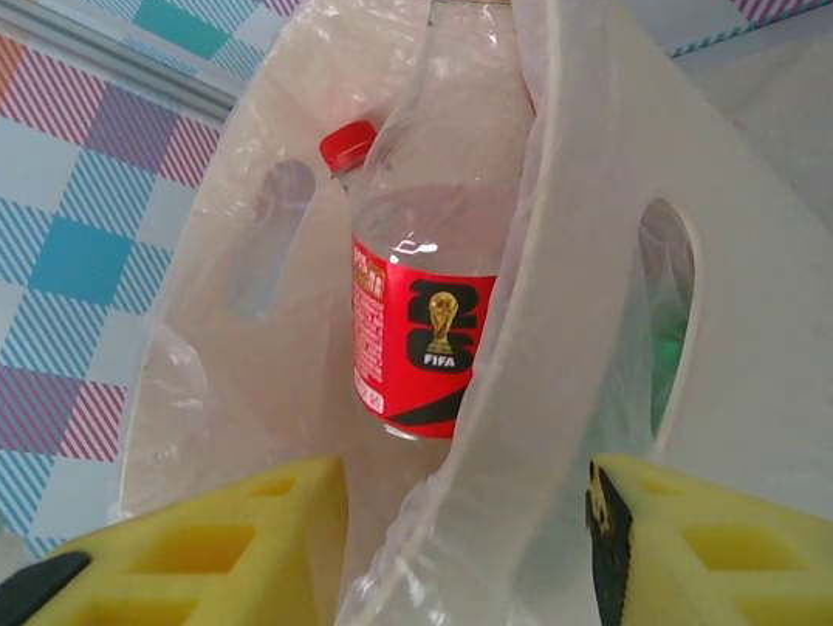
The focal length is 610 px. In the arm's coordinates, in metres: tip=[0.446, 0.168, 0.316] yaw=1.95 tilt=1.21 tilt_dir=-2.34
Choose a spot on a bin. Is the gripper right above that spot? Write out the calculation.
Bin: pixel (788, 332)
Where the gripper would land: (504, 493)
Gap right in the image ≈ 0.019 m
Gap up in the image ≈ 0.053 m
Image right, in the arm's axes = (cos(yaw), sin(yaw)) = (cos(1.95), sin(1.95)) = (-0.370, 0.929)
Image up, in the arm's axes = (-sin(yaw), cos(yaw)) = (-0.929, -0.370)
Move = gap right * image right + gap up * image up = 0.019 * (-0.370, 0.929) + 0.053 * (-0.929, -0.370) = (-0.056, -0.002) m
New position = tip + move = (0.446, 0.168) + (-0.056, -0.002) = (0.390, 0.166) m
Length of the move = sqrt((-0.056)^2 + (-0.002)^2) = 0.056 m
Lined up (within 0.02 m)? 0.056 >= 0.02, so no
